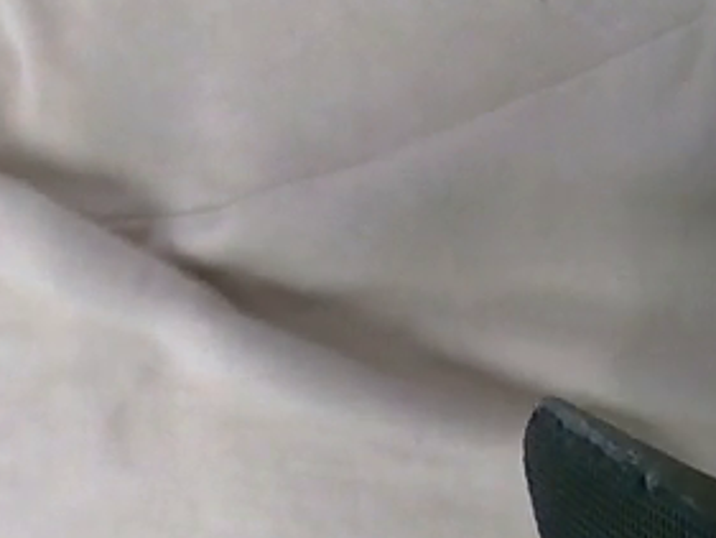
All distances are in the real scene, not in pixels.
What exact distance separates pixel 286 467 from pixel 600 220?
8.2 centimetres

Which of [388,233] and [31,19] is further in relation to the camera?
[31,19]

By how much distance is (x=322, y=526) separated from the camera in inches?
8.22

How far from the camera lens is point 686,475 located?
0.115m

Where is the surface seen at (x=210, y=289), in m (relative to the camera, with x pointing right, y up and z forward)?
(-0.032, -0.004, 0.212)

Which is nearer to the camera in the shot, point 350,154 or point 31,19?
point 350,154

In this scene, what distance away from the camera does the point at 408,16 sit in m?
0.192

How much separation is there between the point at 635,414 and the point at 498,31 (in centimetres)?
7.4

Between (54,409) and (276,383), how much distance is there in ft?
0.193

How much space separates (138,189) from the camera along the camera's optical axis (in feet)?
0.707

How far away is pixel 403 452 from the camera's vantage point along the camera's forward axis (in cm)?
20.1

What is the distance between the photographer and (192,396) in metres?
0.216

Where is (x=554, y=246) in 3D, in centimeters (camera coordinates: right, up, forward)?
(3.6, 0.4, 18.8)

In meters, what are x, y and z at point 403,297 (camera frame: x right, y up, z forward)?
(0.009, -0.006, 0.198)

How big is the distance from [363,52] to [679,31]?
5.7cm

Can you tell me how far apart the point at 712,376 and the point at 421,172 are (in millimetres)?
64

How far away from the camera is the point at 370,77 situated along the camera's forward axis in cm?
19.6

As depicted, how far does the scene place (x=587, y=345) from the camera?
18.8 cm

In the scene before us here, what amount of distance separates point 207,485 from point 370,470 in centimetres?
3.9

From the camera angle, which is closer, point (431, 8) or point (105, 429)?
point (431, 8)

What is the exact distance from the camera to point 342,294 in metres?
0.203
